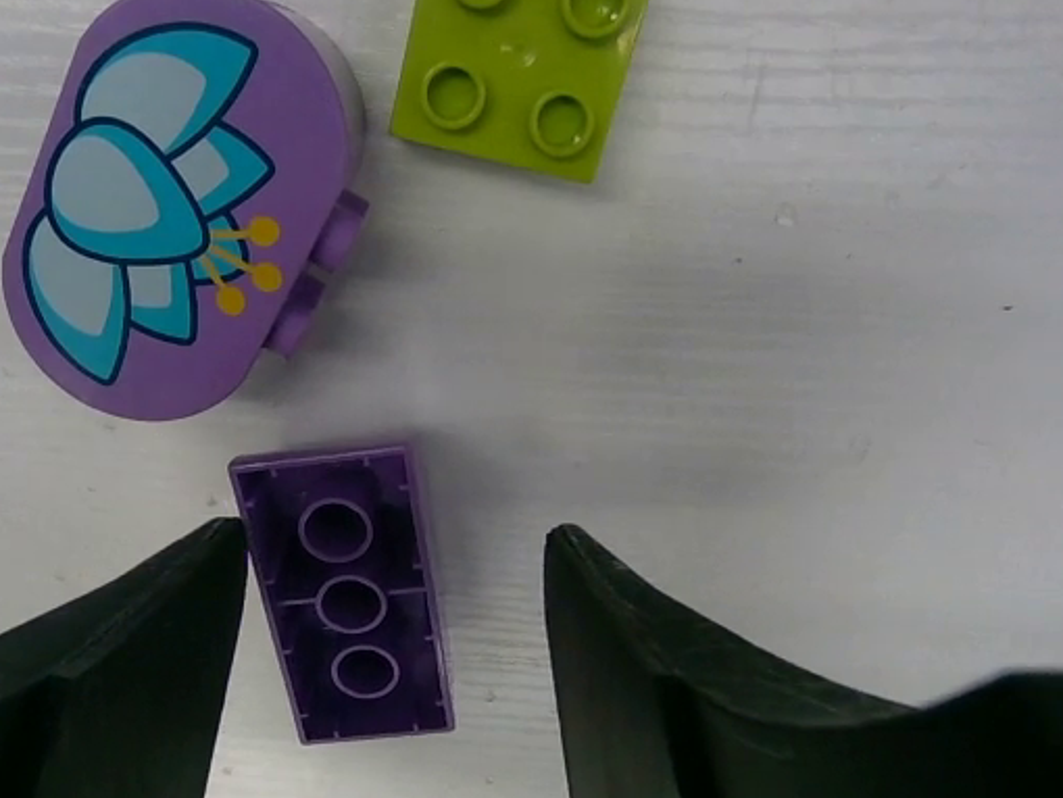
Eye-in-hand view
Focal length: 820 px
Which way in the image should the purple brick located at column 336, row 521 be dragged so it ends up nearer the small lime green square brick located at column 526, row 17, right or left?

right

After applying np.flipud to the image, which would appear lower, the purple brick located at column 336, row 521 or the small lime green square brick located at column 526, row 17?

the small lime green square brick

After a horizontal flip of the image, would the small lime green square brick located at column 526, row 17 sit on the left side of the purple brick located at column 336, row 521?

yes

